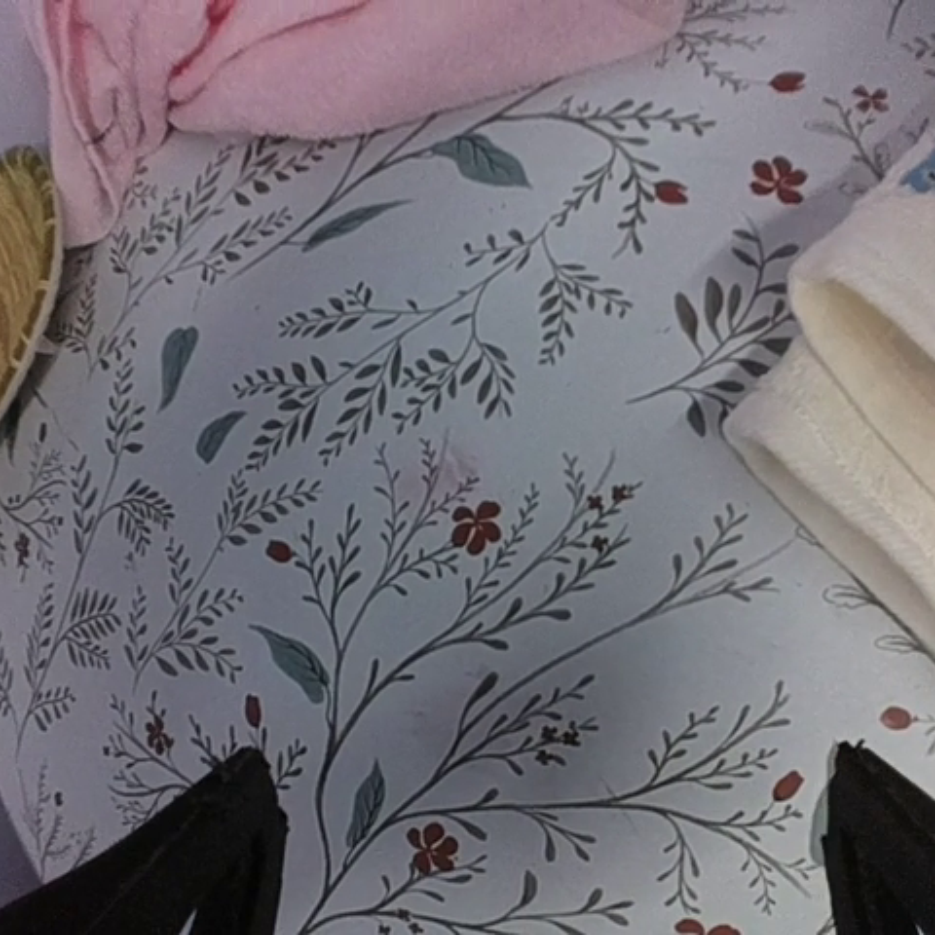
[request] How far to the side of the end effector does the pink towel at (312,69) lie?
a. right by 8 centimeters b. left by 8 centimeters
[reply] b.
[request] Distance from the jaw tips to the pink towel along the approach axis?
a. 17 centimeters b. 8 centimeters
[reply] a.
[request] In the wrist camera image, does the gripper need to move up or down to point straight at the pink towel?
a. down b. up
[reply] b.
